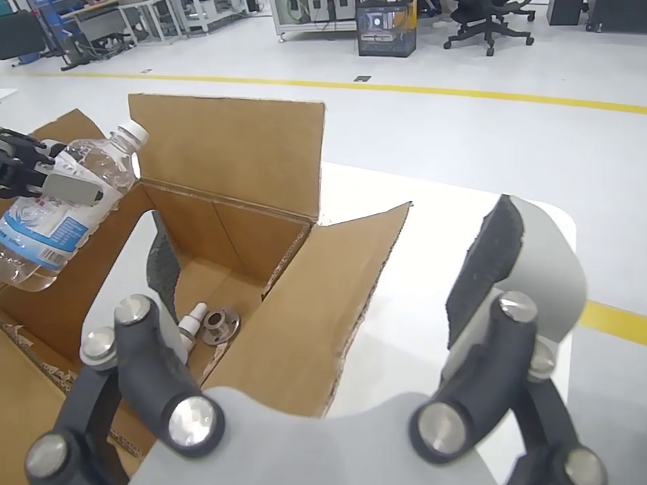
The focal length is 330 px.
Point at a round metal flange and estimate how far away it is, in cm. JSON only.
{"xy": [222, 325], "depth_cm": 43.0}
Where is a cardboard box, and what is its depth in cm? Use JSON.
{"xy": [228, 170], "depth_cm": 38.9}
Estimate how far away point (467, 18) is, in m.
2.57
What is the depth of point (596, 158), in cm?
143.0
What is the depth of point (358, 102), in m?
2.21
